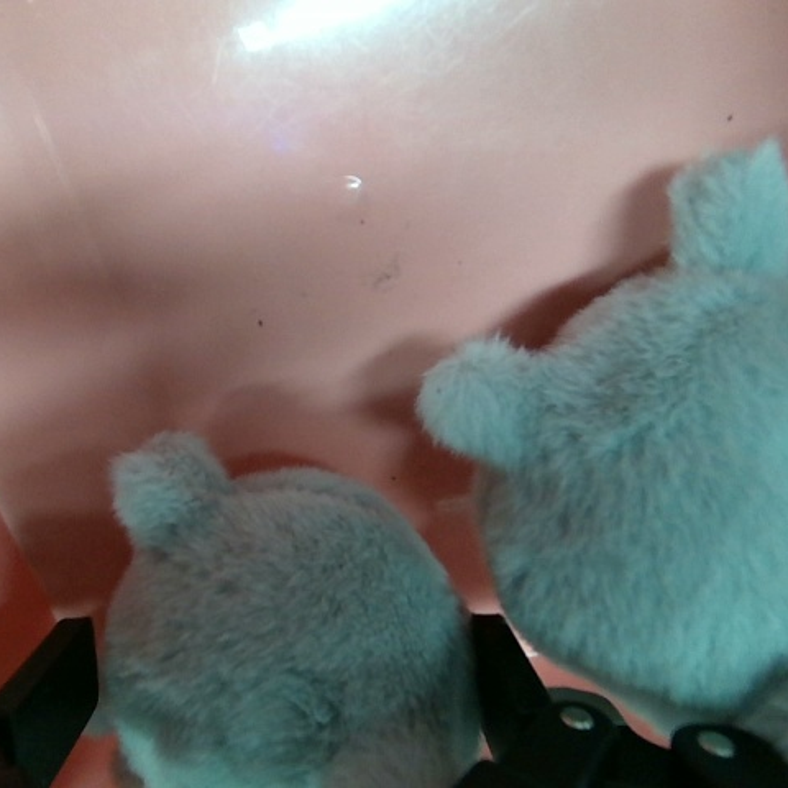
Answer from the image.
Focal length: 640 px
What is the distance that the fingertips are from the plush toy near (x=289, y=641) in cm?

4.8 cm

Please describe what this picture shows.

Two fuzzy, blue-grey plush toys with small rounded ears rest against a glossy pink surface, with parts of a black gripper visible at the bottom edge.

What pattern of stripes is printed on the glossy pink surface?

None; the surface is plain pink.

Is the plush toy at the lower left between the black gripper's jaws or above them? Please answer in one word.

Between

